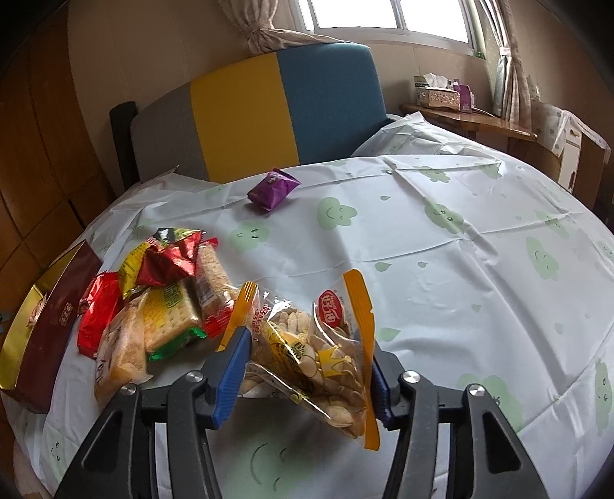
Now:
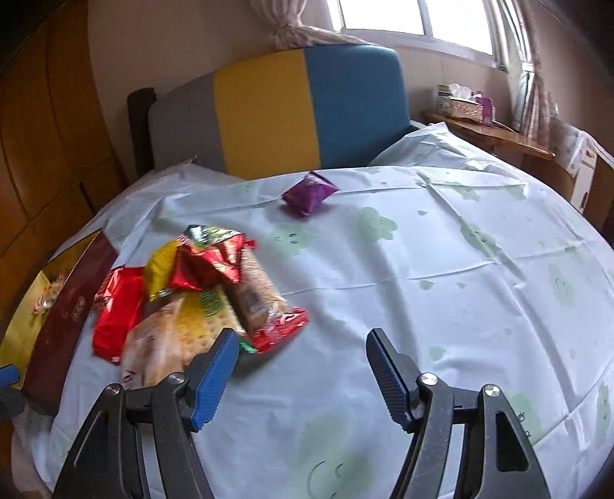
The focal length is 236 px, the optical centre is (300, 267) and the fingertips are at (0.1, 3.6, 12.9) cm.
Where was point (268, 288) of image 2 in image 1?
[220, 278]
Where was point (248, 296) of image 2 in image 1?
[202, 286]
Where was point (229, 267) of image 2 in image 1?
[186, 261]
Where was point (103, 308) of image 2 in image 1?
[86, 310]
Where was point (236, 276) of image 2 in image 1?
[192, 269]
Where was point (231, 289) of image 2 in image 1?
[191, 282]
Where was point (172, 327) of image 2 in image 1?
[135, 318]
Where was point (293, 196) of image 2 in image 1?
[257, 194]
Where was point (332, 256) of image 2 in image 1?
[288, 246]
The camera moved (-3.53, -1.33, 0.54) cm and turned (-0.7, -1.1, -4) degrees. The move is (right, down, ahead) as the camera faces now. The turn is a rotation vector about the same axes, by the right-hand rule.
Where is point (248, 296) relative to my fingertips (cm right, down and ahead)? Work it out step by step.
Match in image 1: (202, 286)
Lens distortion: too large to triangulate
Depth ≈ 16.7 cm
Right of the camera = (x − centre x) × depth ÷ focal length = (248 − 300) × 16.7 ÷ 236 = -3.7 cm
Down from the camera = (y − centre y) × depth ÷ focal length = (296 − 267) × 16.7 ÷ 236 = 2.1 cm
From the fingertips = (right, down, depth) − fingertips = (-3.7, 2.1, 16.7) − (0.1, 3.6, 12.9) = (-3.8, -1.5, 3.8) cm
Between the fingers? no
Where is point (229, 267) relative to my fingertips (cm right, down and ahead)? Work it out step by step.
Match in image 1: (186, 261)
Lens distortion: too large to triangulate
Depth ≈ 17.5 cm
Right of the camera = (x − centre x) × depth ÷ focal length = (229 − 300) × 17.5 ÷ 236 = -5.3 cm
Down from the camera = (y − centre y) × depth ÷ focal length = (267 − 267) × 17.5 ÷ 236 = 0.0 cm
From the fingertips = (right, down, depth) − fingertips = (-5.3, 0.0, 17.5) − (0.1, 3.6, 12.9) = (-5.4, -3.6, 4.6) cm
Between the fingers? no
